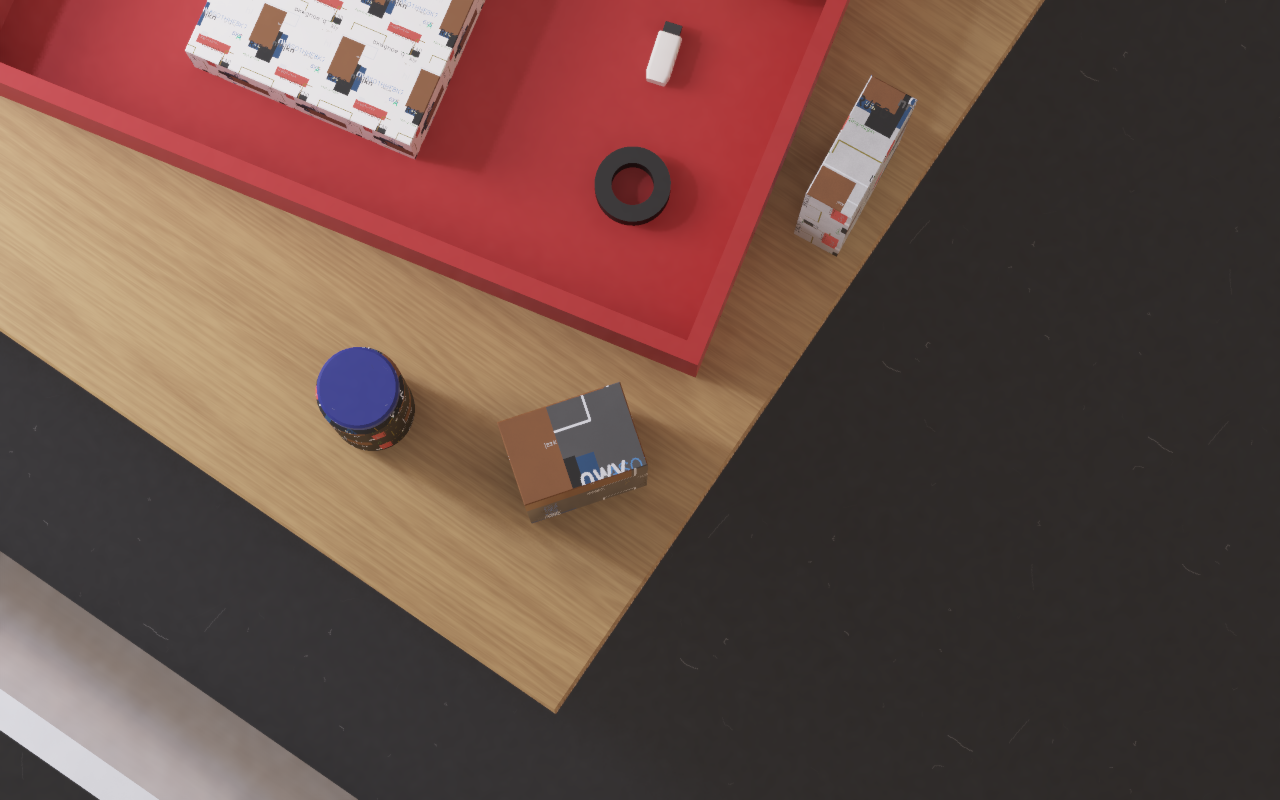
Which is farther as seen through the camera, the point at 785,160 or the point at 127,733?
the point at 785,160

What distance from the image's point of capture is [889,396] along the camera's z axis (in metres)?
3.265

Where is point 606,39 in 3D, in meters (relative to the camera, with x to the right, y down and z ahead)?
(-0.025, -0.273, 2.468)

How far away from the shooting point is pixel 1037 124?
3.297 metres

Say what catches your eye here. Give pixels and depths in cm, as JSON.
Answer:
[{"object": "box", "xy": [574, 452], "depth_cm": 227.2}]

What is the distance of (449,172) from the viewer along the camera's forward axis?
2456mm

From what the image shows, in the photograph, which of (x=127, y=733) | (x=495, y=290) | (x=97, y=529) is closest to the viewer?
(x=127, y=733)

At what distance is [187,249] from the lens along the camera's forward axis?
2.451 metres

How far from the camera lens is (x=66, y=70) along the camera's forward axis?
246.4cm

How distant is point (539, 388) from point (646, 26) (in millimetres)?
287

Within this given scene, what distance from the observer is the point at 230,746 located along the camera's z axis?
2765mm

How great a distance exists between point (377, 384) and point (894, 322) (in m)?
1.075

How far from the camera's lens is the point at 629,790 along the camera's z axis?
10.563ft

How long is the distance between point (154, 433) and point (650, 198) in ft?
1.345

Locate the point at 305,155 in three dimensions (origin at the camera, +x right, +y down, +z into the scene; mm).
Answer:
(-252, -184, 2457)

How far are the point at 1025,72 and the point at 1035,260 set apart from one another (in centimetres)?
19.3

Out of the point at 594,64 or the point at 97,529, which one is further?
the point at 97,529

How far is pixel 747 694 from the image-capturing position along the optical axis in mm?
3231
